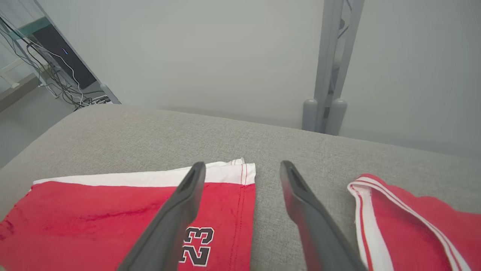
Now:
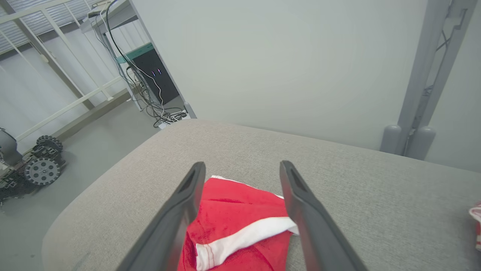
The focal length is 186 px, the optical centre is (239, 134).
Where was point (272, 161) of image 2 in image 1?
[176, 149]
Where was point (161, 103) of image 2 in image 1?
[79, 86]
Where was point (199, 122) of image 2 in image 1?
[103, 108]
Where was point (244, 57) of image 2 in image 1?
[155, 27]
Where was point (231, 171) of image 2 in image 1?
[127, 166]
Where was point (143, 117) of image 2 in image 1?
[60, 104]
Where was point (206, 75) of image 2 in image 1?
[118, 50]
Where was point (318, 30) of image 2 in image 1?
out of view
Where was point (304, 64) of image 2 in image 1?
[220, 35]
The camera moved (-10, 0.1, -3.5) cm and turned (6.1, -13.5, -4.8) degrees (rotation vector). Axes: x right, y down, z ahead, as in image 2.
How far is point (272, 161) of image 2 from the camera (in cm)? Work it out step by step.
Match in image 1: (176, 149)
Lens distortion: small
With the camera's turn undone = (176, 149) rotated by (-6.1, 13.5, 4.8) degrees = (220, 165)
Shift in x = 220 − 272 = -52 px
Pixels from centre = 220 − 239 = -19 px
Depth = (focal length × move right − pixels from centre × move ahead) ÷ shift = (186 × (-10) − (-19) × (-3.5)) ÷ (-52) = (-1860 − 66.5) ÷ (-52) = -1926.5 ÷ (-52) = 37.0 cm
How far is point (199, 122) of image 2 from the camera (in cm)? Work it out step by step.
Match in image 1: (103, 108)
Lens distortion: small
With the camera's turn undone = (103, 108) rotated by (-6.1, 13.5, 4.8) degrees = (164, 122)
Shift in x = 164 − 199 = -35 px
Pixels from centre = 164 − 239 = -75 px
Depth = (focal length × move right − pixels from centre × move ahead) ÷ shift = (186 × (-10) − (-75) × (-3.5)) ÷ (-35) = (-1860 − 262.5) ÷ (-35) = -2122.5 ÷ (-35) = 60.6 cm
